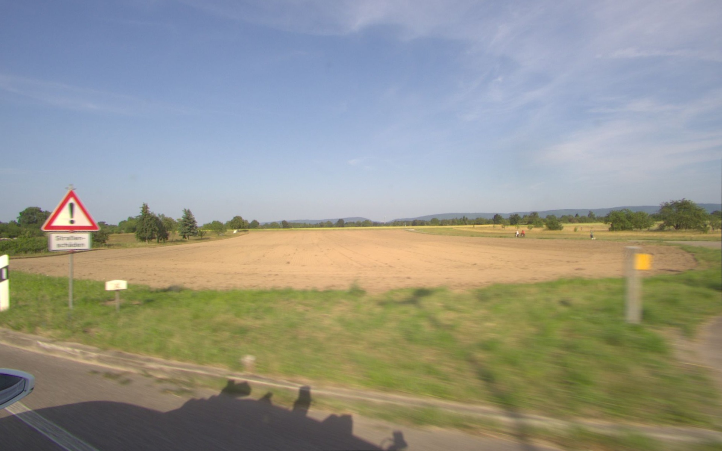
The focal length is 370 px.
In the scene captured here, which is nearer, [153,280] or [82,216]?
[82,216]

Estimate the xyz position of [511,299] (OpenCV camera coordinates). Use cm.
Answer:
(259, 111, 636)

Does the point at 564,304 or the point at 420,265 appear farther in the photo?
the point at 420,265

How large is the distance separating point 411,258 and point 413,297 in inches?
805

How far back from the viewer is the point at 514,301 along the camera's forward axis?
6313mm

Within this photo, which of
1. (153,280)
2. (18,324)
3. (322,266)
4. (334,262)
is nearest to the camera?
(18,324)

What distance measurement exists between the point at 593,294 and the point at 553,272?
902 centimetres

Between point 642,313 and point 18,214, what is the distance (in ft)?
33.1

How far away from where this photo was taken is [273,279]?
47.3 ft

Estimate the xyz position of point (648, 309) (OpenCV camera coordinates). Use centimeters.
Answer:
(424, 110, 545)

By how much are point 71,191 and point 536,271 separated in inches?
645

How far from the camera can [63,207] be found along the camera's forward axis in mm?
6659

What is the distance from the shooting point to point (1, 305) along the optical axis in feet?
21.8

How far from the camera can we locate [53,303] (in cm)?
723

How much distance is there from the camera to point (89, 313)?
244 inches

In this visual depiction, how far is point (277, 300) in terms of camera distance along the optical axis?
722 cm

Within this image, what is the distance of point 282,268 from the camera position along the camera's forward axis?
2035 cm

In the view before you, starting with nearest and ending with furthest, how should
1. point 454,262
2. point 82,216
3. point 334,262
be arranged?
point 82,216 < point 454,262 < point 334,262

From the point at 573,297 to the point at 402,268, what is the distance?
1288cm

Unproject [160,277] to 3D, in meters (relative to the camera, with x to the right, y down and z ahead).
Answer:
(-9.18, 1.98, 16.80)

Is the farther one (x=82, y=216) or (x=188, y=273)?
(x=188, y=273)

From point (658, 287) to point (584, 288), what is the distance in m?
1.91

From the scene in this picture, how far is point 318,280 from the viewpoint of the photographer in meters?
13.9
